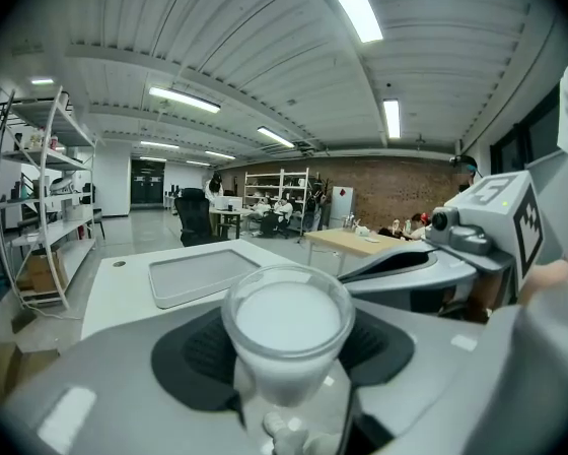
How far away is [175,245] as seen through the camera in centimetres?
223.9

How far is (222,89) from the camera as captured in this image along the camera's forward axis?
1363mm

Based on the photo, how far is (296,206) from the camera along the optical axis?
11.249 feet

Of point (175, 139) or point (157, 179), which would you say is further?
point (157, 179)

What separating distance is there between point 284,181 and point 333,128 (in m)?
1.780

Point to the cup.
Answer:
(289, 316)

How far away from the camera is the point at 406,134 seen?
6.185 ft

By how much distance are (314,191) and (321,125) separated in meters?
1.226

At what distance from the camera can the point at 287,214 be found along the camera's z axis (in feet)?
10.041

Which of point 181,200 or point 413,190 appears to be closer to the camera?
point 181,200

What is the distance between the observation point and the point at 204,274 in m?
0.370

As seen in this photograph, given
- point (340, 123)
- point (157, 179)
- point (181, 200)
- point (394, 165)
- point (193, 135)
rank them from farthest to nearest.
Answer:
point (157, 179), point (193, 135), point (394, 165), point (340, 123), point (181, 200)

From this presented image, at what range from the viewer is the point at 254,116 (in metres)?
1.951

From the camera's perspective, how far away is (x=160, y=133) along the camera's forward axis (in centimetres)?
273.2

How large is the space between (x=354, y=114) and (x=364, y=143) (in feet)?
3.573

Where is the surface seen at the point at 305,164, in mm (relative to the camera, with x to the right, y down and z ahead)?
(529, -1553, 3550)

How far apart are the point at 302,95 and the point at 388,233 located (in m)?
2.170

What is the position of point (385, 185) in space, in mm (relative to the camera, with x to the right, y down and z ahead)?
(1956, -810, 2553)
